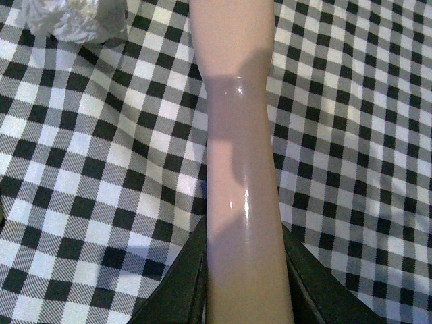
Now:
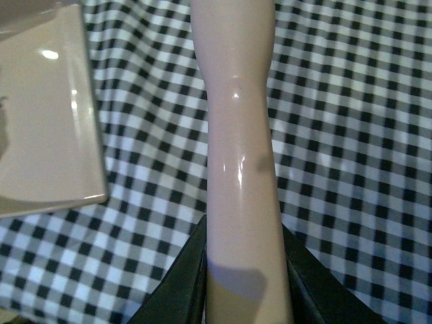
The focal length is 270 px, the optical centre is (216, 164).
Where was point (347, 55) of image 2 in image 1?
[346, 26]
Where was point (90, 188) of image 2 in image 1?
out of view
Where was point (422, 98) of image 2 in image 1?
[422, 89]
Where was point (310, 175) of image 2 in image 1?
[305, 180]
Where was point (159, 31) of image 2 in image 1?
out of view
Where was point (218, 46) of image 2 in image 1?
moved
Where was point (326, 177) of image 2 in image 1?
[324, 183]
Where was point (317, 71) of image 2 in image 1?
[313, 42]
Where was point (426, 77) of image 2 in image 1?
[426, 65]
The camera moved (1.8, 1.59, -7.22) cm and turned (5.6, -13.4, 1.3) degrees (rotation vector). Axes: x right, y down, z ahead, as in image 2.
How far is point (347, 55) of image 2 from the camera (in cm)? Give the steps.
Same point in image 1: (346, 26)
Lens distortion: small
Without the rotation = (346, 26) rotated by (-5.6, 13.4, -1.3) degrees = (423, 36)
Shift in x = 423 - 347 = 76 px
Pixels from centre = 423 - 216 = 207 px
Depth = (focal length * move right - pixels from centre * move ahead) / shift = (270 * 1.8 - 207 * (-7.22)) / 76 = (486 - (-1494.54)) / 76 = 1980.54 / 76 = 26.1 cm
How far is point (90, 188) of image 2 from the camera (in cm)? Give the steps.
Same point in image 1: out of view, so can't triangulate
Estimated depth: about 22.4 cm
